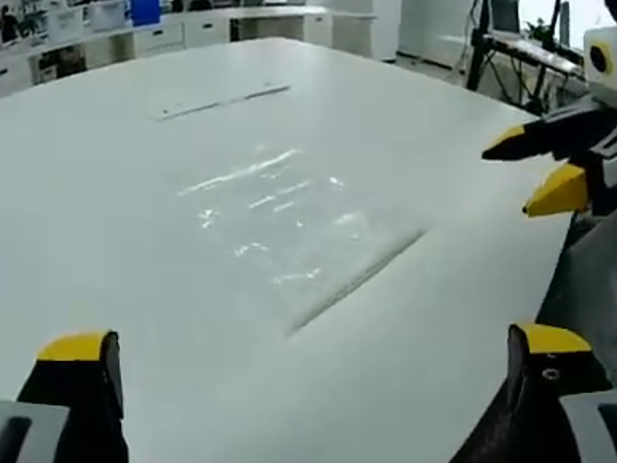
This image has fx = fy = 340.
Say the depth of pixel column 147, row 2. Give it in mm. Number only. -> 1763
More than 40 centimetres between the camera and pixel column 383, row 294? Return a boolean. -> False
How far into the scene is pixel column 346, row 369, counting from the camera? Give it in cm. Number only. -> 21.6
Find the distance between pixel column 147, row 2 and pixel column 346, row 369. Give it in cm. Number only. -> 254.8
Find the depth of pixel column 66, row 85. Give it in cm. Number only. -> 71.2
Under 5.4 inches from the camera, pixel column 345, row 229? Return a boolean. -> False
